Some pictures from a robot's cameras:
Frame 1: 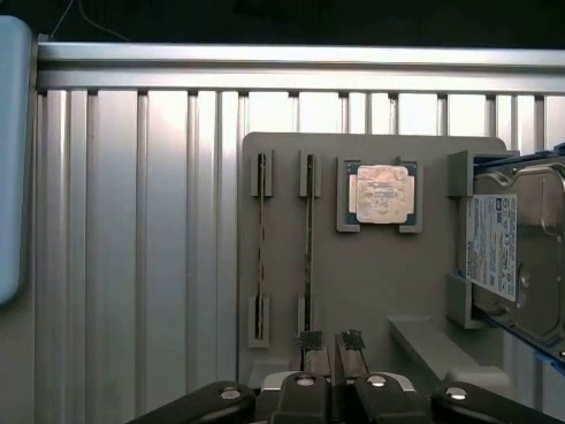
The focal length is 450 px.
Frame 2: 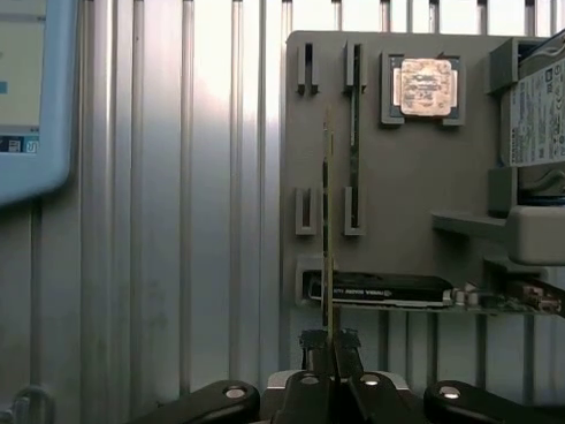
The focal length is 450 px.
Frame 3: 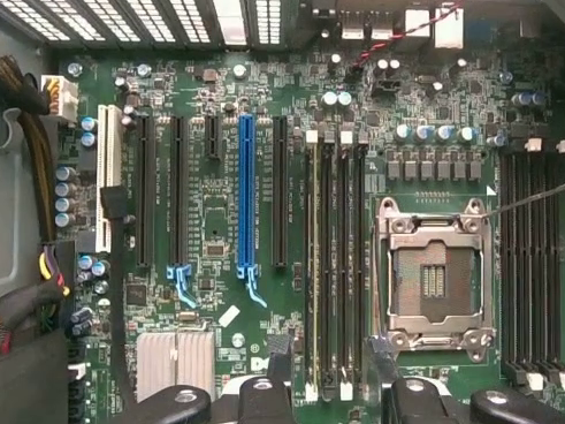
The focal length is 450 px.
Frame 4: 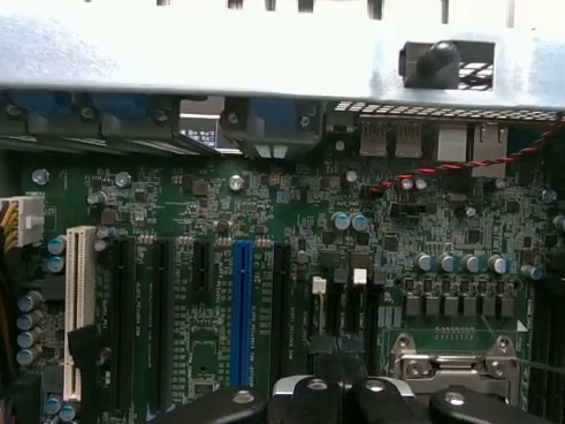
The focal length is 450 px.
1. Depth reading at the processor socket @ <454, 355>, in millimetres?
245 millimeters
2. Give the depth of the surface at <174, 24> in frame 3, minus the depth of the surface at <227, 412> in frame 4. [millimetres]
153 millimeters
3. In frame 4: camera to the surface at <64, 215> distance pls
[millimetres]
240 millimeters
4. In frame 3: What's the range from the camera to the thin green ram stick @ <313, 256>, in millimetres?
275 millimeters
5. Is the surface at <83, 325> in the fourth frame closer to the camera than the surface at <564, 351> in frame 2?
yep
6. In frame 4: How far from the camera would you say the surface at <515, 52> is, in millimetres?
90 millimeters
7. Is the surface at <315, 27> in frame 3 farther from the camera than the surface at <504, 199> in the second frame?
nope
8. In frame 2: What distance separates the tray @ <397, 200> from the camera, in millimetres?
352 millimeters
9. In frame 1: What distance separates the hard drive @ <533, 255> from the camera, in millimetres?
235 millimeters
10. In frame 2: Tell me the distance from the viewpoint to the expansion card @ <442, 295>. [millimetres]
283 millimeters
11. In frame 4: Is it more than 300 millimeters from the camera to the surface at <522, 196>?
nope
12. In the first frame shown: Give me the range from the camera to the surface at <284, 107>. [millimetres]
358 millimeters
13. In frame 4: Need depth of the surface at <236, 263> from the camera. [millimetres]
234 millimeters
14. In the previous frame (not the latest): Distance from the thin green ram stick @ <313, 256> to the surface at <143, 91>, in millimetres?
146 millimeters
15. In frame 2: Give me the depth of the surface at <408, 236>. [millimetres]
352 millimeters
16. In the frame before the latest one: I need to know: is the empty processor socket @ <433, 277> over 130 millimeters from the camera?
yep
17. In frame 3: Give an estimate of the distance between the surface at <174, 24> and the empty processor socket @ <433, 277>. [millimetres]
211 millimeters
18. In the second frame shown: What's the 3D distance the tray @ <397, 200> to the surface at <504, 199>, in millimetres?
78 millimeters
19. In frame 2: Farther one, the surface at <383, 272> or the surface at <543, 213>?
the surface at <383, 272>
